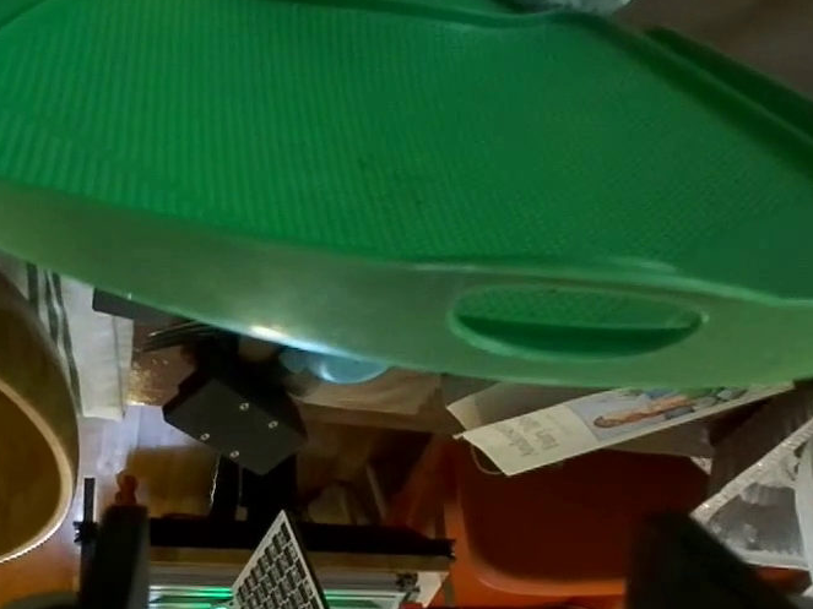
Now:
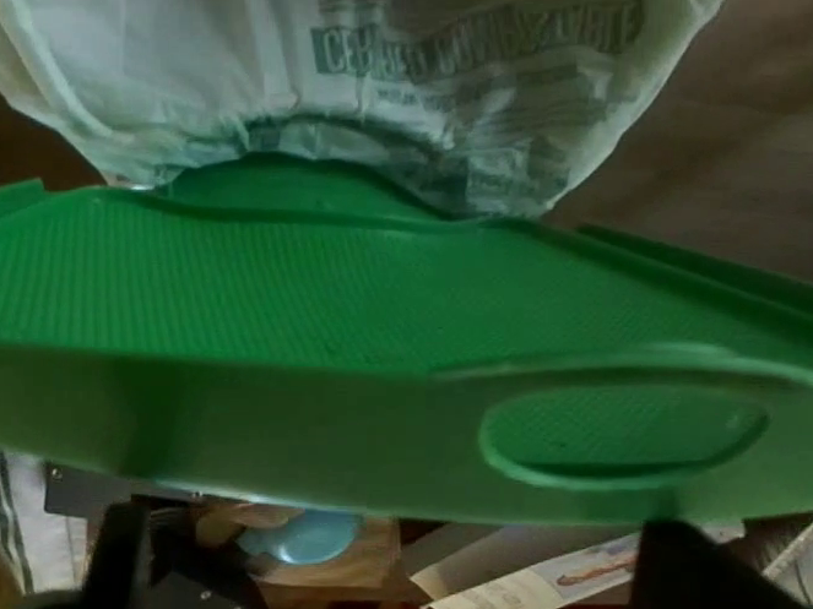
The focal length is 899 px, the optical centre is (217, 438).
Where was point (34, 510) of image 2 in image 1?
[83, 308]
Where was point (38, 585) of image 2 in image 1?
[84, 387]
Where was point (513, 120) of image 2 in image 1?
out of view
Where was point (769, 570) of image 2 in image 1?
[811, 423]
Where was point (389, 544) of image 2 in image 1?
[429, 372]
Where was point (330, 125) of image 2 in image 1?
out of view
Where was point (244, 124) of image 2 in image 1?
out of view
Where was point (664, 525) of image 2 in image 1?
on the gripper
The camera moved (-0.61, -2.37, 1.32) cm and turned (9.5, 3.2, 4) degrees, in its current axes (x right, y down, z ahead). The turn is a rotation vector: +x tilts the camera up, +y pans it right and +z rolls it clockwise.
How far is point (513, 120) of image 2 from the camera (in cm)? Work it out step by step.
In image 1: out of view, so can't triangulate
Depth by eye: about 31.2 cm
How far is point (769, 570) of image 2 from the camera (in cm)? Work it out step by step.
In image 1: (811, 423)
Lens distortion: small
Corrected for the turn = (811, 423) rotated by (-9.5, -3.2, -4) degrees = (748, 532)
Parallax in y = 532 - 570 = -38 px
Pixels from centre = 532 - 438 = 94 px
Depth = (focal length * move down - pixels from centre * move ahead) / parallax = (899 * (-2.37) - 94 * 1.32) / (-38) = (-2130.63 - 124.08) / (-38) = -2254.71 / (-38) = 59.3 cm
